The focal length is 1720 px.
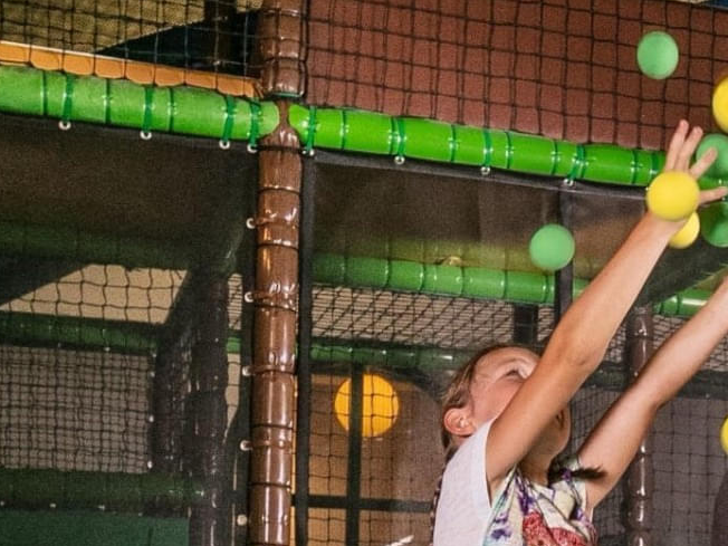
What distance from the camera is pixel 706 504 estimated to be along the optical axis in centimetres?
384

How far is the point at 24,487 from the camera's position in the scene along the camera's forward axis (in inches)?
128

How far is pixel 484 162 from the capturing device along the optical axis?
349cm

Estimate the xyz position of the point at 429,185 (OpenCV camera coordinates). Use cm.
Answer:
(13, -18, 351)

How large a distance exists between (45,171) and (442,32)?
872mm

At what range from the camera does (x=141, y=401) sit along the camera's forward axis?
3.39 metres

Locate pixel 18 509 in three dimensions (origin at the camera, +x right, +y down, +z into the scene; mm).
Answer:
(-629, 436, 3255)

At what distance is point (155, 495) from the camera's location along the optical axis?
3333 mm

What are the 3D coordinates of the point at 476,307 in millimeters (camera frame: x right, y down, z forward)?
(234, 72, 3577)

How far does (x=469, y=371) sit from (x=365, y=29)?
2.95ft

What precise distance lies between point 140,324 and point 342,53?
68cm

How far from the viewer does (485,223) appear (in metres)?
3.56

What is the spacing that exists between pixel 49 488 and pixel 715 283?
149cm

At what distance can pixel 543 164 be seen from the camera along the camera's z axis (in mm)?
3527

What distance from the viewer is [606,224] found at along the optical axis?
3623 mm

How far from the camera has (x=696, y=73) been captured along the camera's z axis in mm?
3812

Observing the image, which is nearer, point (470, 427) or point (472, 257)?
point (470, 427)

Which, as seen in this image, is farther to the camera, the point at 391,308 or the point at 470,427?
the point at 391,308

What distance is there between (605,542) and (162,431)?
96 cm

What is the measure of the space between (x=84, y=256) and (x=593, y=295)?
3.65 feet
